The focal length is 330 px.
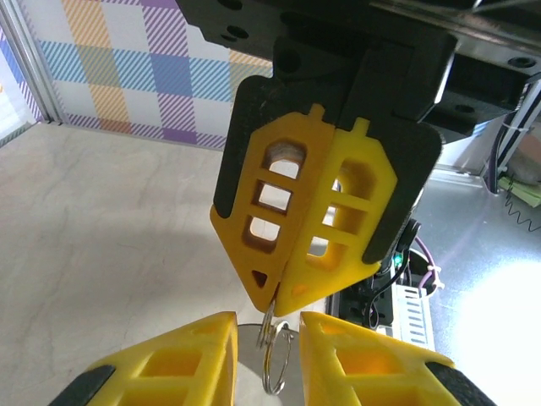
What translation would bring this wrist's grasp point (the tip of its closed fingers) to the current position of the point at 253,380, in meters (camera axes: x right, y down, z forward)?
(-0.015, 0.166, 0.284)

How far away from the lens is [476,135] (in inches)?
26.05

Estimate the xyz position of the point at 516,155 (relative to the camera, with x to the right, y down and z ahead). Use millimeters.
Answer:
(513, -100, 670)

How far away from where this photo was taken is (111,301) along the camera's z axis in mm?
443

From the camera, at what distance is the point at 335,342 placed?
72 millimetres

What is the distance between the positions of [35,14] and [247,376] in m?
0.823

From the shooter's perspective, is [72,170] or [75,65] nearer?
[72,170]

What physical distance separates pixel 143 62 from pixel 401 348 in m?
0.790

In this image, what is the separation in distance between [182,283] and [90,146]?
43.1 cm

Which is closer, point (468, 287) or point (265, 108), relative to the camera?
point (265, 108)

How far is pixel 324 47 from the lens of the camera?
0.080 meters

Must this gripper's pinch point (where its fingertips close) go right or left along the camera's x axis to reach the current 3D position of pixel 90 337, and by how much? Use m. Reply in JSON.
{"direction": "left", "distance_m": 0.216}

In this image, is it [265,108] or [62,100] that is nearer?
[265,108]

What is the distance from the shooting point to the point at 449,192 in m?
0.650

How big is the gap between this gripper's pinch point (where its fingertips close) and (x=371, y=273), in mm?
33

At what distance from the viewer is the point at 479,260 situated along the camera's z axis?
520 millimetres

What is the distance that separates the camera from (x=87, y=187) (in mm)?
616

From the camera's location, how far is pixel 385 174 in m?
0.082

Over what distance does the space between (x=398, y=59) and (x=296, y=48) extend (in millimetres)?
24

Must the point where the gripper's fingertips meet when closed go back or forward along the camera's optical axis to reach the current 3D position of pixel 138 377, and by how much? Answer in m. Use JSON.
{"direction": "back", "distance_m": 0.032}

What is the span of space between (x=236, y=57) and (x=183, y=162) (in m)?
0.238

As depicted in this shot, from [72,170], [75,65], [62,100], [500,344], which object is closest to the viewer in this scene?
[500,344]

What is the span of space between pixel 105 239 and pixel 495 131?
74.0 cm

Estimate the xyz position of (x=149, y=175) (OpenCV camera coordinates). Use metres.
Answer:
(-0.228, -0.056, 0.648)

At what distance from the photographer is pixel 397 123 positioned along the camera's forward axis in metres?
0.078

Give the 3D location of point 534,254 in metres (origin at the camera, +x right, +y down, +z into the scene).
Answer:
(0.437, 0.081, 0.533)

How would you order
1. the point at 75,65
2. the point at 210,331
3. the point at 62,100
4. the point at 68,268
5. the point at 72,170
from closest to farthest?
the point at 210,331, the point at 68,268, the point at 72,170, the point at 75,65, the point at 62,100
